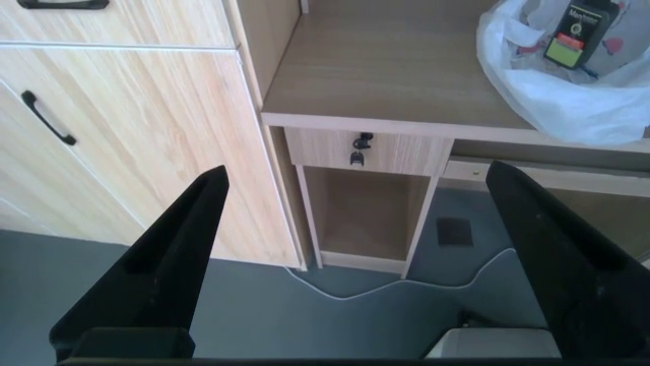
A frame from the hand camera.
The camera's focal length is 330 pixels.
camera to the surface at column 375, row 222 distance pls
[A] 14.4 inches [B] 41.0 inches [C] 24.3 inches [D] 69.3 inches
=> [B]
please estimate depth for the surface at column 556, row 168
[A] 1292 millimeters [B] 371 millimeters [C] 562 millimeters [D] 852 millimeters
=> [C]
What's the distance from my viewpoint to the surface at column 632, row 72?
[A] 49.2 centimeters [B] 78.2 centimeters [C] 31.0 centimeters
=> [A]
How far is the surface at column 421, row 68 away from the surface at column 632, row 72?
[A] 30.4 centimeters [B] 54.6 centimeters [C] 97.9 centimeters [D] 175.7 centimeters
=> [A]
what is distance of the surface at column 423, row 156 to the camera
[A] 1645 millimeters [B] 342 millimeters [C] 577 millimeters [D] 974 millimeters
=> [C]
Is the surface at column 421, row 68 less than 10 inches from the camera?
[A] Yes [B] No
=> [B]
